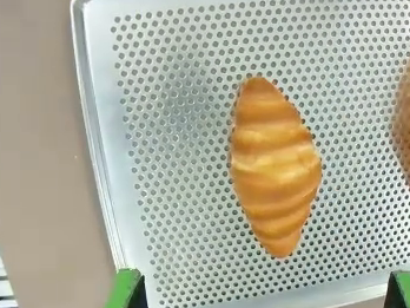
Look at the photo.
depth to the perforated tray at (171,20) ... 0.310 m.
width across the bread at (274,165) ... 0.068 m.
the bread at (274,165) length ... 0.139 m.
